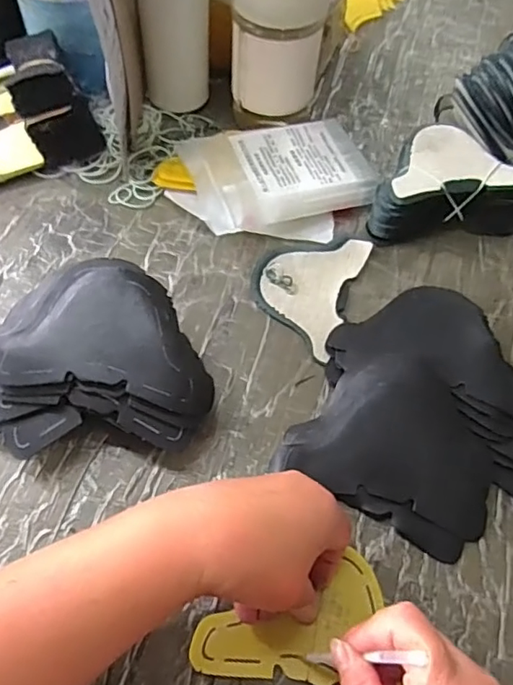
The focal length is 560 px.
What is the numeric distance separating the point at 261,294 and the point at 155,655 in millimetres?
273

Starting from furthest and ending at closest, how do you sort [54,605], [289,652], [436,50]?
1. [436,50]
2. [289,652]
3. [54,605]

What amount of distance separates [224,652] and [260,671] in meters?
0.024

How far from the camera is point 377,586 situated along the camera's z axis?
35.5 centimetres

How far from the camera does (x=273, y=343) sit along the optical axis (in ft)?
1.469

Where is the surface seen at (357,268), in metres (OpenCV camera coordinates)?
(0.087, -0.064, 0.484)

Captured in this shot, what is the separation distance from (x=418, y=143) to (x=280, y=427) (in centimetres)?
29.1

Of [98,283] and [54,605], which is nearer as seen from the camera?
[54,605]

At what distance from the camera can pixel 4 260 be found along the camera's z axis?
1.563 ft

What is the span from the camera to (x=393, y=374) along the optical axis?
16.18 inches

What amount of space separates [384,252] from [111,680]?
0.385m

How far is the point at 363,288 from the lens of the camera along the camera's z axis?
0.481 metres

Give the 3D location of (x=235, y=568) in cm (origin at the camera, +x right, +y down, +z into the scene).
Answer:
(-1.0, 10.9, 27.1)

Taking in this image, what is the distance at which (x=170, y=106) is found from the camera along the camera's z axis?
57.0 centimetres

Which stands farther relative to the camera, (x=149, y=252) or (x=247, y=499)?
(x=149, y=252)

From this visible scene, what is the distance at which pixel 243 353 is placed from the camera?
1.457ft

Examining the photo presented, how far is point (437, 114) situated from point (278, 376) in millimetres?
343

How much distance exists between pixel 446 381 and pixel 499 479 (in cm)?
7.6

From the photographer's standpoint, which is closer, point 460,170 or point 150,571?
point 150,571

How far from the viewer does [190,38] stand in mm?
524

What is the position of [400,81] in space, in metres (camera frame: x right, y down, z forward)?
(0.159, -0.288, 0.619)

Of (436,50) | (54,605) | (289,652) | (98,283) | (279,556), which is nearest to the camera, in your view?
(54,605)

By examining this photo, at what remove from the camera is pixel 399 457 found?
1.275 feet
